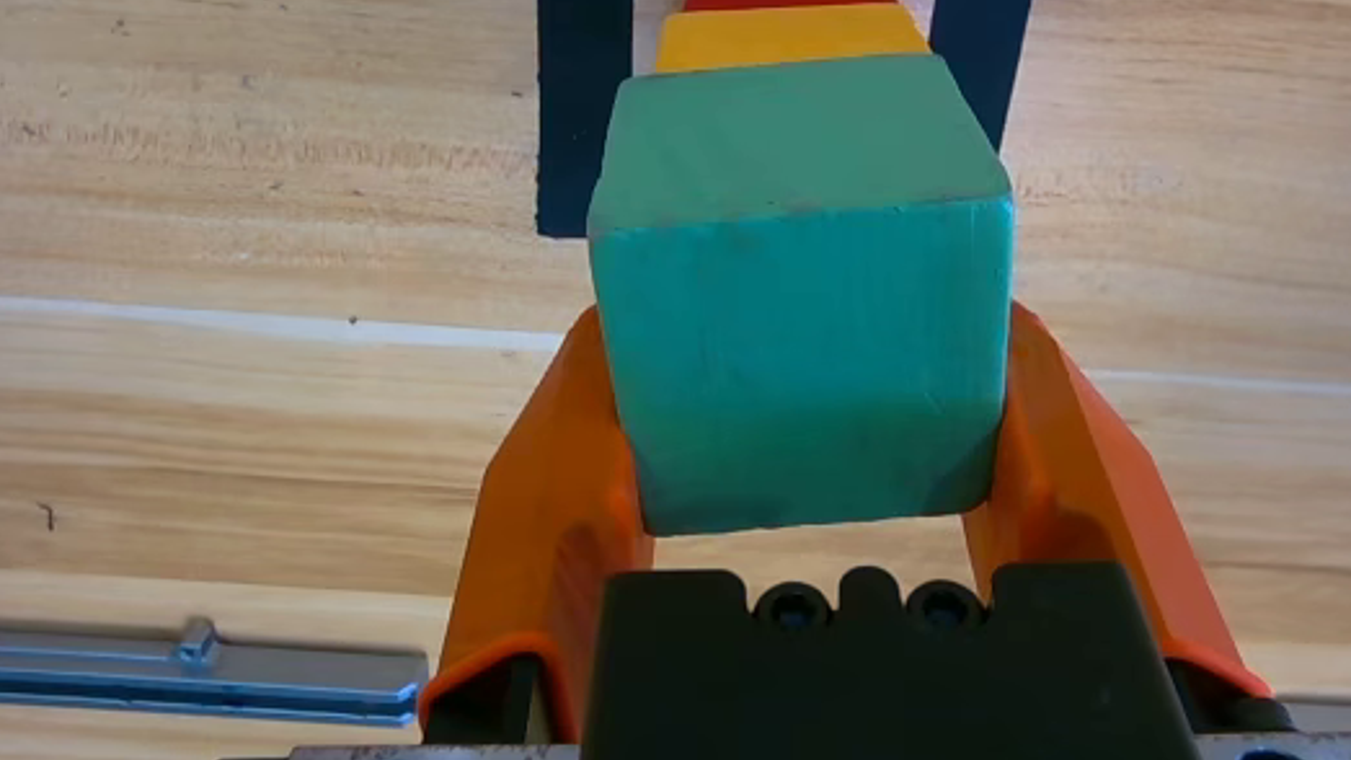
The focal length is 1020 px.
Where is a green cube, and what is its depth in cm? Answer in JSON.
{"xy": [804, 293], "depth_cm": 10.0}
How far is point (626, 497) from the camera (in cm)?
10.5
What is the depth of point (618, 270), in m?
0.098
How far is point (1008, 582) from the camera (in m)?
0.080
